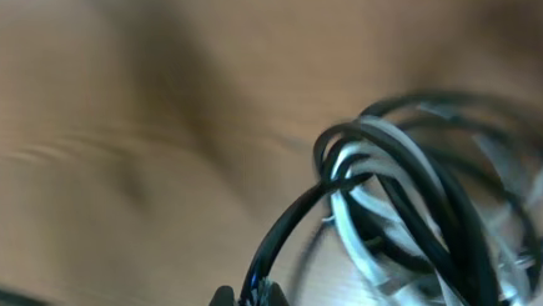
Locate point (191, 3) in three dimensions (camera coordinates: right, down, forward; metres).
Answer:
(-0.064, -0.118, 0.322)

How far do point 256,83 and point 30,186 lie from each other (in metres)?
0.310

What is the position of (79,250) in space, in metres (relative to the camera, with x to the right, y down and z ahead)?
(-0.196, 0.099, 0.391)

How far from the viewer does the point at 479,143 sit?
0.225 meters

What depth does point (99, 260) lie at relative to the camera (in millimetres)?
375

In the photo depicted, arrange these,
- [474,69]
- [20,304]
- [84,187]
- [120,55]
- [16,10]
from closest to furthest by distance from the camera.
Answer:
[474,69] < [20,304] < [120,55] < [84,187] < [16,10]

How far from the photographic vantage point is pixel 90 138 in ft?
1.255

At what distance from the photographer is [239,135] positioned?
0.299 metres

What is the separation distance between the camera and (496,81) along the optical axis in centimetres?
22.2

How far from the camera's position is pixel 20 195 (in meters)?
0.445

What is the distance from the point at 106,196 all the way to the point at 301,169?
20.3 cm

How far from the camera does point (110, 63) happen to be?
1.210 ft

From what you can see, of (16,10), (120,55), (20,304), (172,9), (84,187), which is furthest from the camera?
(16,10)

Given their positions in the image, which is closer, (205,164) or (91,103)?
(205,164)

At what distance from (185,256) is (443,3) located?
0.250m

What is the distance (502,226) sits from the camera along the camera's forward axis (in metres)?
0.219

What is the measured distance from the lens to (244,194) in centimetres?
29.6

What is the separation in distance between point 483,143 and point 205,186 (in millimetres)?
189

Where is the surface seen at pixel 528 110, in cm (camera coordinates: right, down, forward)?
(12.8, -2.1, 21.5)

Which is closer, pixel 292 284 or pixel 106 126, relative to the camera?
pixel 292 284

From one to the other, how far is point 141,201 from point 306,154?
0.529 feet

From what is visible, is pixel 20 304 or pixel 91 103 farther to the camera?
pixel 91 103

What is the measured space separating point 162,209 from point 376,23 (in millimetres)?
215
